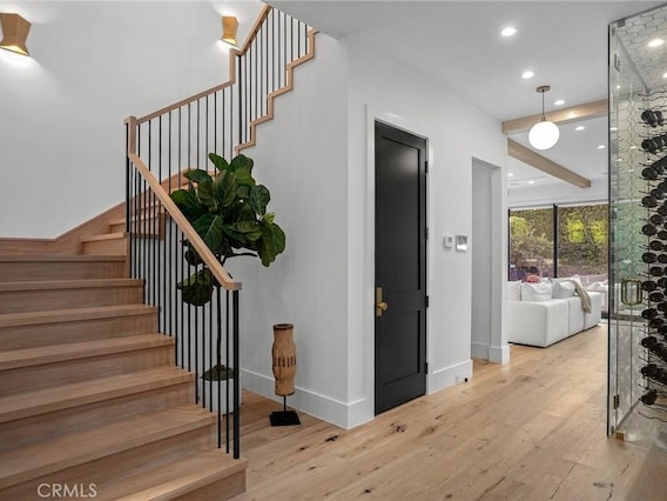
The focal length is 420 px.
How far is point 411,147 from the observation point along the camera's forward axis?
3.76m

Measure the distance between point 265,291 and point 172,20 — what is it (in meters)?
3.66

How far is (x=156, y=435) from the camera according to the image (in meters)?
2.18

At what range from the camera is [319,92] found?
3.33m

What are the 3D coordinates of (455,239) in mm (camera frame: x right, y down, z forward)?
(1234, -114, 4272)

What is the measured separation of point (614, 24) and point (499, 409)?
3023mm

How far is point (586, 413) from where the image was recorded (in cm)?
341

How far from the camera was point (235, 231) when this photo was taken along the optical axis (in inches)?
119

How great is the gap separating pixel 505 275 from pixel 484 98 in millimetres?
2106

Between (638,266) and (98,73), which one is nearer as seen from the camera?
(638,266)

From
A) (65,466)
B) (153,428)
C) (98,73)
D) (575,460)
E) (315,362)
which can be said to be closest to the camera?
(65,466)

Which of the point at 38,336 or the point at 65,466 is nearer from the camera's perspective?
the point at 65,466

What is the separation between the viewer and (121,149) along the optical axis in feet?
15.1

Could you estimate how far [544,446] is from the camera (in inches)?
111

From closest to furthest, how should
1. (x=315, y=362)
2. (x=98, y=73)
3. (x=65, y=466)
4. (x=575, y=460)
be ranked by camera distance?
(x=65, y=466) < (x=575, y=460) < (x=315, y=362) < (x=98, y=73)

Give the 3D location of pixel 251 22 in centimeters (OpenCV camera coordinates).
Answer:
(-111, -308, 563)

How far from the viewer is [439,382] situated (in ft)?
13.1

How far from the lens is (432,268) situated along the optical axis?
13.0 ft

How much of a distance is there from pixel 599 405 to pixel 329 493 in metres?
2.66

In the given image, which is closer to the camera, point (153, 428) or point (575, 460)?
point (153, 428)

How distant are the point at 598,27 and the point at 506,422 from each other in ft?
9.83

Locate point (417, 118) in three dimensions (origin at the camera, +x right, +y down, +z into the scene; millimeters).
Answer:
(759, -1198, 3796)

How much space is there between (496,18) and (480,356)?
374 centimetres
